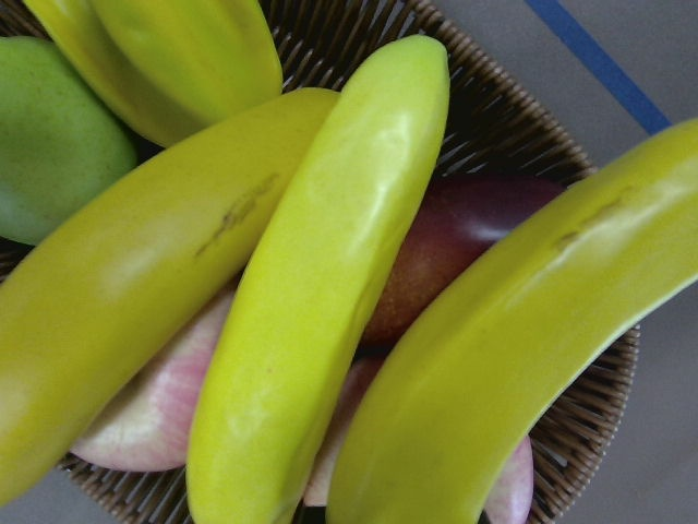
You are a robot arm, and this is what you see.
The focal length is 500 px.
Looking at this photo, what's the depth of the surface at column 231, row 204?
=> The surface at column 231, row 204 sits about 14 centimeters away.
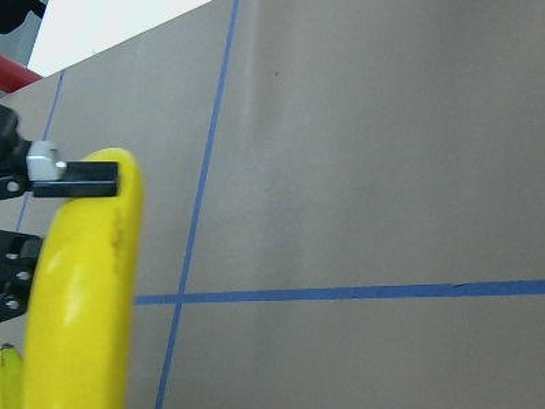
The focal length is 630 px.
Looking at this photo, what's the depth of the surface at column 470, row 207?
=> The surface at column 470, row 207 sits about 49 centimeters away.
